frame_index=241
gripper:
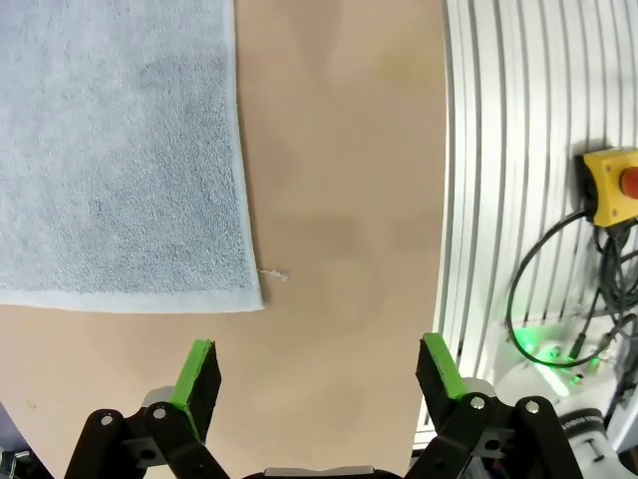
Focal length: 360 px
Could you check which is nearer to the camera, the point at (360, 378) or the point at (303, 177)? the point at (303, 177)
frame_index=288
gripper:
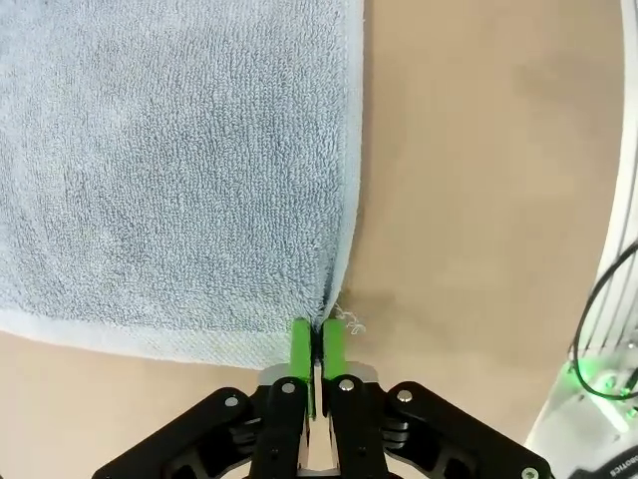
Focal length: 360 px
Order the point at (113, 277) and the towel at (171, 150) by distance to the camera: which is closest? Should be the towel at (171, 150).
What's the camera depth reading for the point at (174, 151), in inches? Approximately 5.2 inches.
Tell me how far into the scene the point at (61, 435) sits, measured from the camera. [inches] Roughly 8.3 inches from the viewpoint.
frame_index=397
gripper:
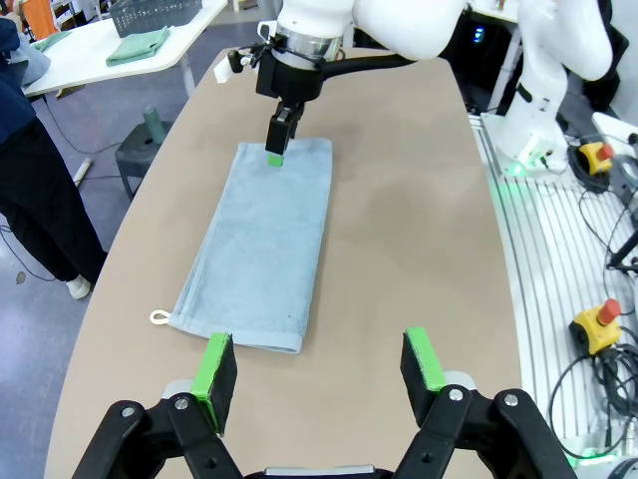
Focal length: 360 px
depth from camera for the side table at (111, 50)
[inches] Roughly 37.5 inches from the viewpoint.
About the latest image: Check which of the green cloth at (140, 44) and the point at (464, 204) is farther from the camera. The green cloth at (140, 44), it's more distant.
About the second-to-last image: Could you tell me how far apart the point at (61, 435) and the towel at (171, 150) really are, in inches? Close to 10.1 inches.
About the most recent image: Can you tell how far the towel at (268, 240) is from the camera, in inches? 20.0 inches from the camera.
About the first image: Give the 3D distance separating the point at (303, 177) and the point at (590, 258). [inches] They're about 15.8 inches apart.
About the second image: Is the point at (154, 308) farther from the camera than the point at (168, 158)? Yes.
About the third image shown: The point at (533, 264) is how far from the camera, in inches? 25.1 inches.
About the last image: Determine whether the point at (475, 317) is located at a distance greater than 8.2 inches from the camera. Yes.
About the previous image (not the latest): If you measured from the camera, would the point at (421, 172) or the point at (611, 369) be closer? the point at (421, 172)
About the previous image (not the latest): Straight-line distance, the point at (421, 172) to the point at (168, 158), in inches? Around 3.9 inches, point to point.
